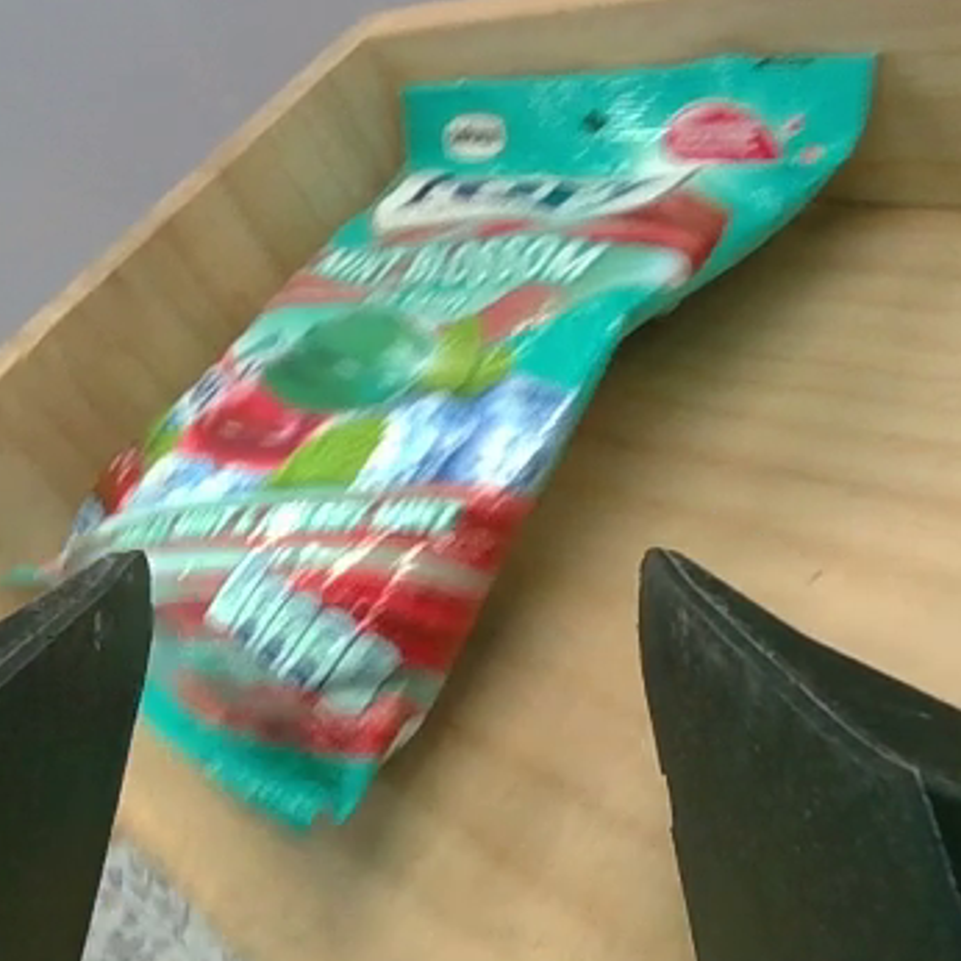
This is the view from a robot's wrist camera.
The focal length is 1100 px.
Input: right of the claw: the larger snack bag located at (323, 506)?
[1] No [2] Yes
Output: [1]
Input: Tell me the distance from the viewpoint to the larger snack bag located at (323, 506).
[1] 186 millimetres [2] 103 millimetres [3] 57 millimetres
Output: [1]
